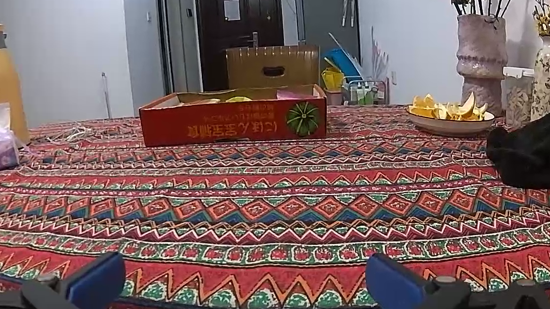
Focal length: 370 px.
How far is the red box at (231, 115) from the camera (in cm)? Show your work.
True size ≈ 32.4 cm
Endpoints: (140, 120), (326, 110)
Size in the image = √((326 − 140)² + (120 − 110)²) = 186 px
Distance from the camera = focal length × true size ÷ size in the image = 370 × 32.4 ÷ 186 = 64.5 cm
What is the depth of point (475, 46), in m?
0.689
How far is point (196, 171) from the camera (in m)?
0.503
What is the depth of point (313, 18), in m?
3.117
